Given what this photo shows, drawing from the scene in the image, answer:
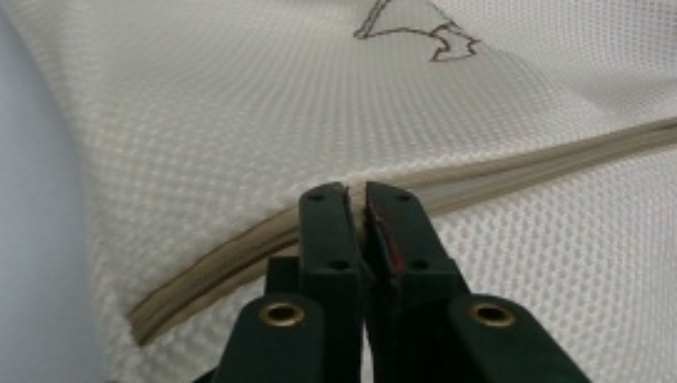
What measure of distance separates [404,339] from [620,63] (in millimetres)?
292

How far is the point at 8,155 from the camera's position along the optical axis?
0.643ft

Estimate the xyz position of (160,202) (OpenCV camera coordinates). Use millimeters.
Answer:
(-51, 3, 150)

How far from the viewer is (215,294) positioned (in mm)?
131

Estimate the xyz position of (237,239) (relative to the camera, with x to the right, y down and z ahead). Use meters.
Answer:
(-0.026, 0.012, 0.135)

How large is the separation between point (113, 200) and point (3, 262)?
55 millimetres

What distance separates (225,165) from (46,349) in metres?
0.083

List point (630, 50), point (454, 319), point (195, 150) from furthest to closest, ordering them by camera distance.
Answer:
point (630, 50), point (195, 150), point (454, 319)

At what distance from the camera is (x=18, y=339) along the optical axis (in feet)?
0.532

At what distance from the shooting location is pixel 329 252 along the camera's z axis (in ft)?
0.280

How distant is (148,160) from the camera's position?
0.530 feet

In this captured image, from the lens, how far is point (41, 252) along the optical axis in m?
0.180

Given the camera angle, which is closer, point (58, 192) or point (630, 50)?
point (58, 192)

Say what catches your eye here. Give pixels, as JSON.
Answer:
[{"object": "zipper", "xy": [469, 182]}]

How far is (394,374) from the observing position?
81 mm

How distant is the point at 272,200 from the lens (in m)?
0.144

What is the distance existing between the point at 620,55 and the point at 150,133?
0.270m
